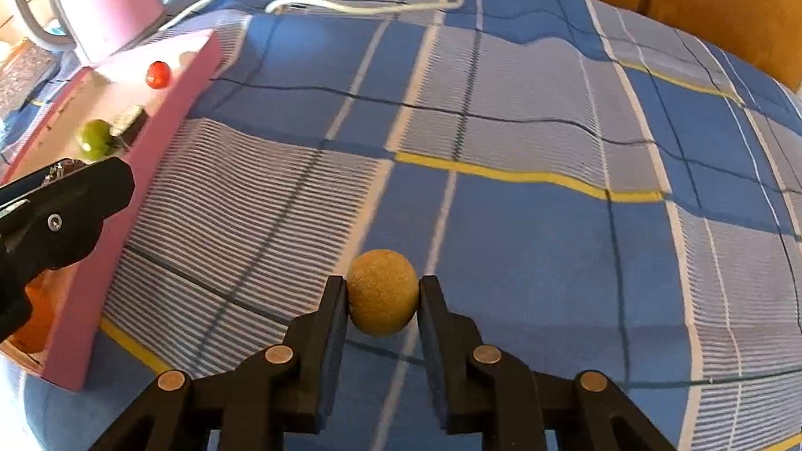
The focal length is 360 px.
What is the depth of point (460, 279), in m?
0.151
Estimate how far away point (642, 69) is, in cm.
24.4
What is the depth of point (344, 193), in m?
0.188
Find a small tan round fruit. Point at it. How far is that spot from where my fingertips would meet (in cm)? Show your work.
Where the fingertips would meet: at (384, 289), depth ≈ 12.9 cm
Small tan round fruit: at (381, 278), depth ≈ 11.0 cm
Ahead = object depth - fingertip depth = 11.0 - 12.9 = -1.9 cm
Right of the fingertips ≈ -0.1 cm
Down from the fingertips ≈ -0.9 cm
Straight-line distance = √(ahead² + right² + down²) = √((-1.9)² + (-0.1)² + (-0.9)²) = 2.1 cm
